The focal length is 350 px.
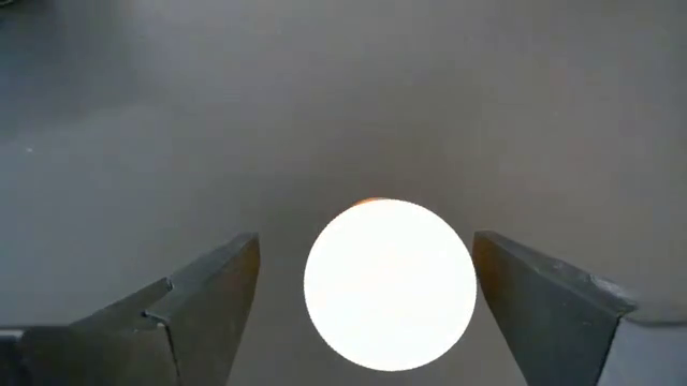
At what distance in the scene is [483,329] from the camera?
15.6 cm

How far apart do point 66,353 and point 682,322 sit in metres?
0.09

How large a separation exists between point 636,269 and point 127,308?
0.618 feet

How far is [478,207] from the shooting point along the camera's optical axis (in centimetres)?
15.3

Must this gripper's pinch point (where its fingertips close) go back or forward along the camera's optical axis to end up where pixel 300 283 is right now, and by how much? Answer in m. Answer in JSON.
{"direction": "forward", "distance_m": 0.050}

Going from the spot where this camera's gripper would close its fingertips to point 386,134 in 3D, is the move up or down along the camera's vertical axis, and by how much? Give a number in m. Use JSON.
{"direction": "up", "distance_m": 0.043}

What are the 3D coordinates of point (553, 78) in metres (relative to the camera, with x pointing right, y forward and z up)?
(0.091, 0.149, 0.048)

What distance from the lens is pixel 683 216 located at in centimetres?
14.8

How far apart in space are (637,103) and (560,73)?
3.4cm

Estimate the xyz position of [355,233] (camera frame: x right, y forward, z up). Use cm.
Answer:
(0.4, 9.0, -1.1)

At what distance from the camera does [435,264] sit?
0.289 feet

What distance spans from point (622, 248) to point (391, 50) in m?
0.13

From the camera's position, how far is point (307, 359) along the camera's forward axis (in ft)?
0.53

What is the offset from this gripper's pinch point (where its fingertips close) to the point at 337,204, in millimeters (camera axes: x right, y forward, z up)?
(-12, 48, 13)

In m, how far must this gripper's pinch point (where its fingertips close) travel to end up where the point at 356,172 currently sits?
0.05

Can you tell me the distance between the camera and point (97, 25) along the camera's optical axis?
0.524 ft

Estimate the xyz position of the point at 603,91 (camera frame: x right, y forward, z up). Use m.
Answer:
(0.112, 0.148, 0.042)

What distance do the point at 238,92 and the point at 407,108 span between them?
2.97 inches

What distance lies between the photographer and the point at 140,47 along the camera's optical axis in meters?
0.16

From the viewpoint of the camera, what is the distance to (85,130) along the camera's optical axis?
0.16 meters

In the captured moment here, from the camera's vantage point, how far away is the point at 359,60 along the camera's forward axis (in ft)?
0.50

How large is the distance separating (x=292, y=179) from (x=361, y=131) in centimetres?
3.7
